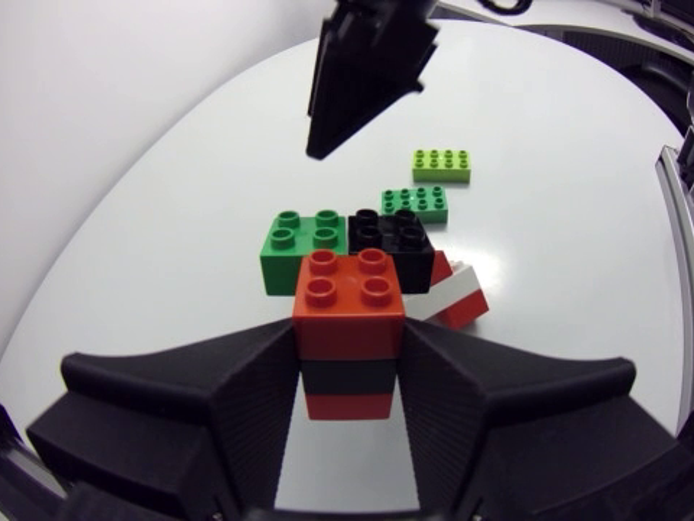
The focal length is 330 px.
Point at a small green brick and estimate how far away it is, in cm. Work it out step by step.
Location: (421, 200)
Opposite edges: (382, 205), (447, 205)
Size in pixels = 447 − 382 = 65 px
Actual size ≈ 6.2 cm
Depth = focal length × actual size / size in pixels = 330 × 6.2 / 65 = 31.5 cm
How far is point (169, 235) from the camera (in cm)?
38.9
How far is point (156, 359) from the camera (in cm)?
4.8
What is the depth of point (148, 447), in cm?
3.0
